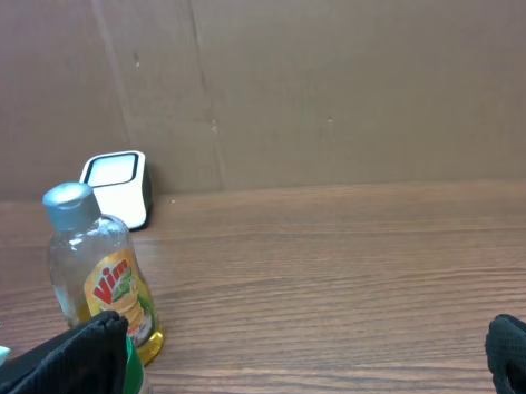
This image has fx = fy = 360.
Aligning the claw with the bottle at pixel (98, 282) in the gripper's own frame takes 15.9 cm left and 9.4 cm down.
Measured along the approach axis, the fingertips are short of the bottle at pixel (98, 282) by 14.1 cm.
